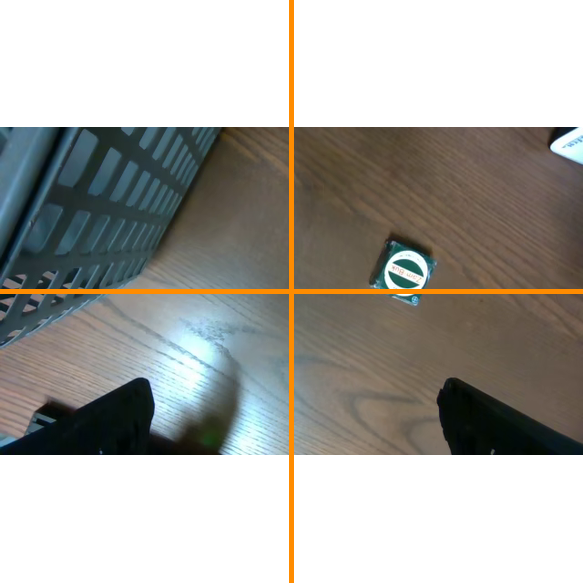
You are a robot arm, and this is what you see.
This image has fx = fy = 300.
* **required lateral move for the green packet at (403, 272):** Right
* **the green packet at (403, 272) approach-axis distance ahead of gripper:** 0.265 m
